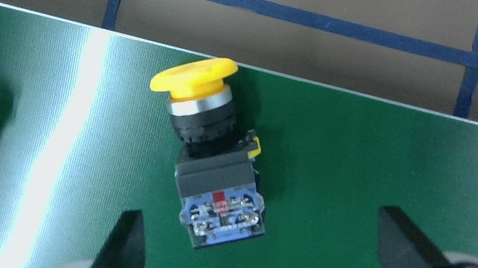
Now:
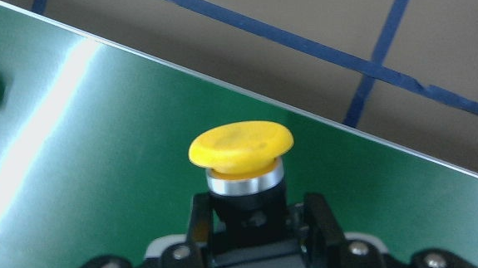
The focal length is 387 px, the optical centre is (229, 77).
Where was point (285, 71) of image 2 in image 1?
[380, 72]
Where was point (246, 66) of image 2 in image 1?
[337, 71]
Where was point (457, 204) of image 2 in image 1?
out of view
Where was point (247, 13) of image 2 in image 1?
[332, 14]
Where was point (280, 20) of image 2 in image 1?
[369, 17]
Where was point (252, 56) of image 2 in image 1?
[342, 59]
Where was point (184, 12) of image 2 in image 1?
[264, 20]
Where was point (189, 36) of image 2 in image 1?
[271, 45]
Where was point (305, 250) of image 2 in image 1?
on the gripper
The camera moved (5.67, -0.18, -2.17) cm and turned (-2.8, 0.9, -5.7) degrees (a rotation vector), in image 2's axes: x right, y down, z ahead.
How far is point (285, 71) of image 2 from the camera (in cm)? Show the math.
In image 1: (380, 72)
Lens distortion: small
Corrected for the turn = (380, 72) rotated by (2.8, -0.9, 5.7) degrees = (374, 68)
Parallax in x = 374 - 285 = 89 px
Pixels from centre = 374 - 229 = 145 px
Depth = (focal length × move right - pixels from centre × move ahead) / parallax = (387 × 5.67 - 145 × (-2.17)) / 89 = (2194.29 - (-314.65)) / 89 = 2508.94 / 89 = 28.2 cm
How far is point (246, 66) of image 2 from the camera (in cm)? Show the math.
In image 1: (337, 71)
Lens distortion: small
Corrected for the turn = (337, 71) rotated by (2.8, -0.9, 5.7) degrees = (332, 63)
Parallax in x = 332 - 246 = 86 px
Pixels from centre = 332 - 229 = 103 px
Depth = (focal length × move right - pixels from centre × move ahead) / parallax = (387 × 5.67 - 103 × (-2.17)) / 86 = (2194.29 - (-223.51)) / 86 = 2417.8 / 86 = 28.1 cm
